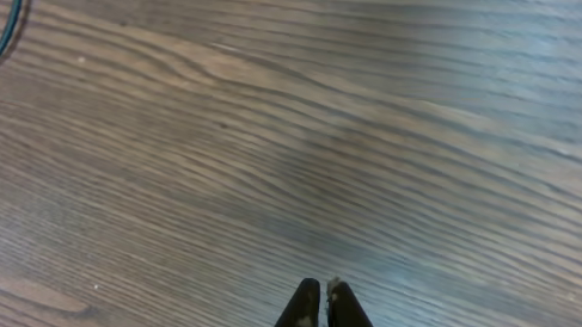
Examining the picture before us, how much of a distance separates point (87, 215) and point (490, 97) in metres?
0.216

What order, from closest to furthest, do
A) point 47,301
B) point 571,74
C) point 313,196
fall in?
point 571,74
point 313,196
point 47,301

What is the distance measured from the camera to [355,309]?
7.5 cm

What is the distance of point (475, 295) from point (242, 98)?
5.60 inches

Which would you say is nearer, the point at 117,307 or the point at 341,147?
the point at 341,147

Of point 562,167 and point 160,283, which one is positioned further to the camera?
point 160,283

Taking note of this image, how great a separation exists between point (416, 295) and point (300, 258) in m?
0.058

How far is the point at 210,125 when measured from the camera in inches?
7.68

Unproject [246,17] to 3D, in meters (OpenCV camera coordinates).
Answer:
(-0.020, -0.067, 0.180)

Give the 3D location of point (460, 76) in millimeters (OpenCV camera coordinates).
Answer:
(71, -36, 156)

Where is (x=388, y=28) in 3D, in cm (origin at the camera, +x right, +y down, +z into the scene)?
(4.2, -5.8, 16.2)

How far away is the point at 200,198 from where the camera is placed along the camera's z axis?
0.669ft

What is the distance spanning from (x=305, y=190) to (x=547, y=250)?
4.36 inches

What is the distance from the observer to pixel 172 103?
0.199 m

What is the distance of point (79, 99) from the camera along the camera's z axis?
0.215 m

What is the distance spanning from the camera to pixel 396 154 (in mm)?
170

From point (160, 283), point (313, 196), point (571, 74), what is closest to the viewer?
point (571, 74)

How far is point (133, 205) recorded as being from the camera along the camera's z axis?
0.217 m

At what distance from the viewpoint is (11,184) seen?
239 millimetres

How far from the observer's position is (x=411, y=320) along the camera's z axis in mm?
182

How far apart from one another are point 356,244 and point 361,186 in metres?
0.028

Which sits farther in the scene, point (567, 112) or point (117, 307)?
point (117, 307)
